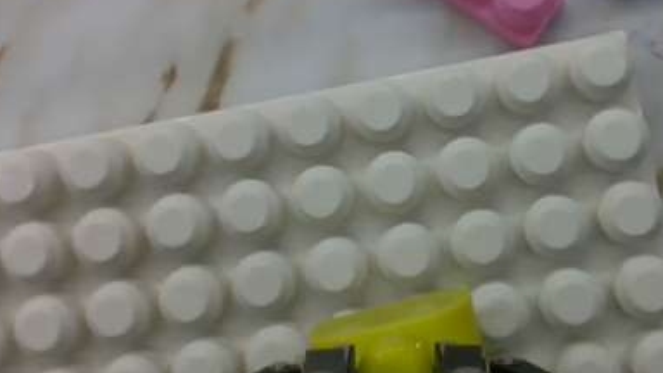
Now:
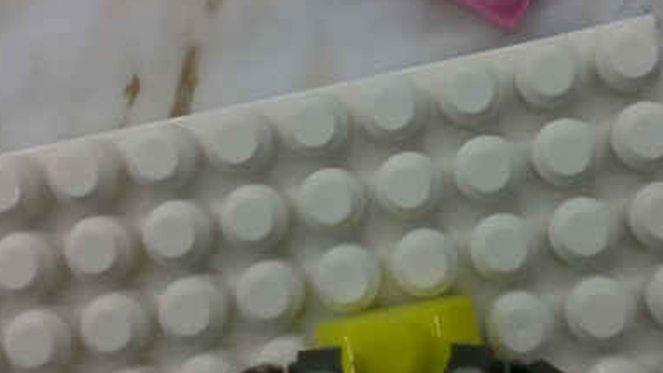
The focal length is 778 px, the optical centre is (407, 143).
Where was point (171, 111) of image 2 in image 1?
[201, 101]
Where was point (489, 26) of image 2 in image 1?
[503, 44]
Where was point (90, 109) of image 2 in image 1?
[128, 92]
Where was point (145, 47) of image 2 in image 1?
[184, 39]
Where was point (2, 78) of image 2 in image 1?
[49, 57]
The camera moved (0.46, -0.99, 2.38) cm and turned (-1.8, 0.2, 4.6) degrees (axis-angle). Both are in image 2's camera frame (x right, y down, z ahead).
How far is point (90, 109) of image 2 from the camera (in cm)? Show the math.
Same point in image 1: (128, 92)
Lens distortion: small
Corrected for the turn = (128, 92) rotated by (1.8, -0.2, -4.6) degrees = (120, 90)
Disparity in x = 120 - 90 = 30 px
Pixels from centre = 120 - 407 = -287 px
Depth = (focal length * move right - pixels from centre * move ahead) / disparity = (778 * 0.46 - (-287) * 2.38) / 30 = (357.88 - (-683.06)) / 30 = 1040.94 / 30 = 34.7 cm
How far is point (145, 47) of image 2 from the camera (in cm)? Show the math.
Same point in image 1: (184, 39)
Lens distortion: small
Corrected for the turn = (184, 39) rotated by (1.8, -0.2, -4.6) degrees = (171, 32)
Disparity in x = 171 - 145 = 26 px
Pixels from centre = 171 - 407 = -236 px
Depth = (focal length * move right - pixels from centre * move ahead) / disparity = (778 * 0.46 - (-236) * 2.38) / 26 = (357.88 - (-561.68)) / 26 = 919.56 / 26 = 35.4 cm
